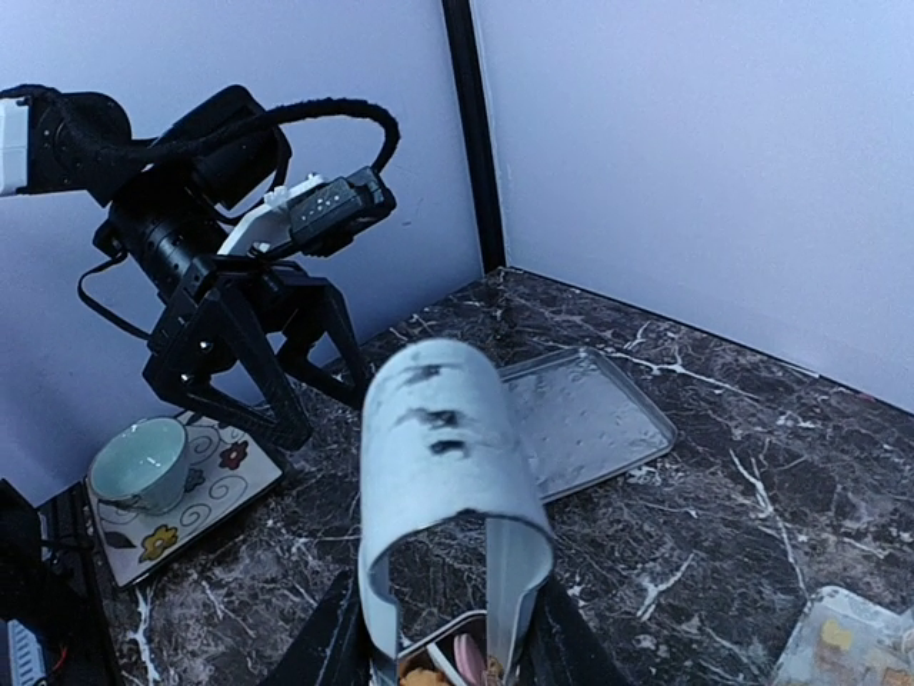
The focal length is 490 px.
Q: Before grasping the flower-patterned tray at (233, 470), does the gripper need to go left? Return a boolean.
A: True
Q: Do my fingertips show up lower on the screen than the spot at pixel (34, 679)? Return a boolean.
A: False
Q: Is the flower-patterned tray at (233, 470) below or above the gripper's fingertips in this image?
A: Above
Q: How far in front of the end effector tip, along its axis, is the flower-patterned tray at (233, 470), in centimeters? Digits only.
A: 29.9
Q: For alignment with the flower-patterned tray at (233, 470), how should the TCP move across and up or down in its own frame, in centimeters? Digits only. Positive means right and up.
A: [-21.9, -23.1]
